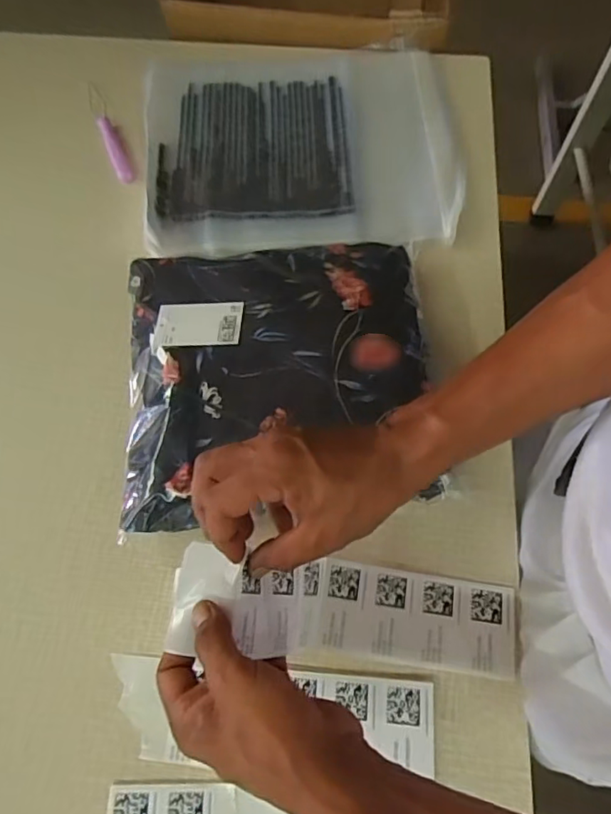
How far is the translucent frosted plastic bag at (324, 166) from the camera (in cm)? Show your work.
Edges: (146, 166), (459, 148)
Physical span ≈ 36.6 cm
Apparent span = √((459 − 146)² + (166 − 148)²) = 314 px
Focal length ≈ 560 px
Distance = focal length × physical span / apparent span = 560 × 36.6 / 314 = 65.3 cm
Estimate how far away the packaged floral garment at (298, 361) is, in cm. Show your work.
Edges: (129, 388), (425, 388)
Physical span ≈ 26.0 cm
Apparent span = 425 − 129 = 296 px
Distance = focal length × physical span / apparent span = 560 × 26.0 / 296 = 49.2 cm
